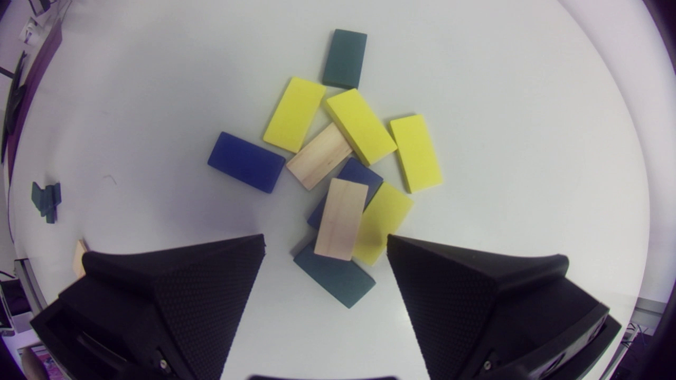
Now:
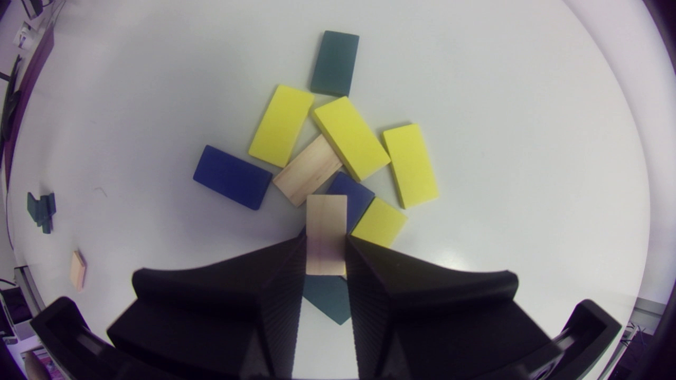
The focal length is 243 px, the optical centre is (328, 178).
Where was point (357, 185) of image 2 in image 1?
[367, 170]
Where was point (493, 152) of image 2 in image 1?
[492, 143]
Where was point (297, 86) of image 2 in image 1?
[310, 79]
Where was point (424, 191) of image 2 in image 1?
[429, 177]
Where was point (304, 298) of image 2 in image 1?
[313, 281]
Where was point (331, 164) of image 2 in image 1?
[342, 150]
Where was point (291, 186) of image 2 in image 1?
[304, 170]
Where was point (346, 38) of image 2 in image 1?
[355, 36]
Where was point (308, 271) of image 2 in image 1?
[318, 255]
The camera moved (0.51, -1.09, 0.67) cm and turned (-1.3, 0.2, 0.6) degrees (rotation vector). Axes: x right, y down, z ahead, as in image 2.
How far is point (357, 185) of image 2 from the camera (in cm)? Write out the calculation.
In image 1: (367, 170)
Lens distortion: small
Without the rotation = (367, 170) rotated by (1.3, -0.2, -0.6) degrees = (366, 164)
Shift in y = 164 - 185 = -21 px
Pixels from centre = 164 - 178 = -14 px
Depth = (focal length × move down - pixels from centre × move ahead) / shift = (243 × (-1.09) - (-14) × 0.67) / (-21) = (-264.87 - (-9.38)) / (-21) = -255.49 / (-21) = 12.2 cm
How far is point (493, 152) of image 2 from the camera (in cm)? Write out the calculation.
In image 1: (492, 143)
Lens distortion: too large to triangulate
Estimated depth ≈ 12.5 cm
